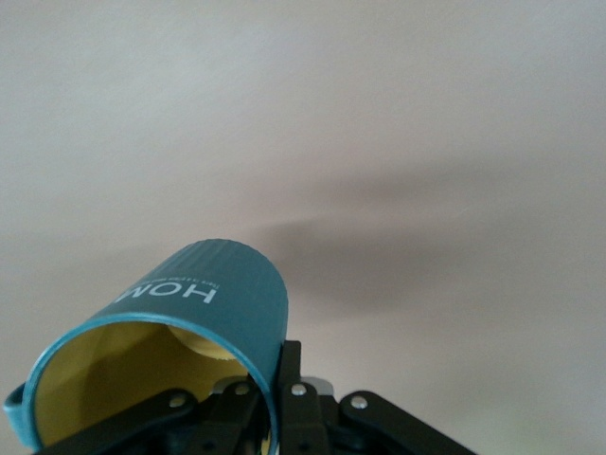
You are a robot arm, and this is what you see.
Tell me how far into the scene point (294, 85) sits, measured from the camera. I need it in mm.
Roughly 292 mm from the viewpoint.

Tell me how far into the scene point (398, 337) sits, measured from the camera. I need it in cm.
Depth: 36.2 cm.

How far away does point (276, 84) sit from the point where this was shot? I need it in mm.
Close to 292 mm.

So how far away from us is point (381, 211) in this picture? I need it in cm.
The depth is 32.4 cm.

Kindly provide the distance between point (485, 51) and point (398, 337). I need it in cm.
Just about 26.4 cm.

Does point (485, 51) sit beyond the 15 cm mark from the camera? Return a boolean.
true

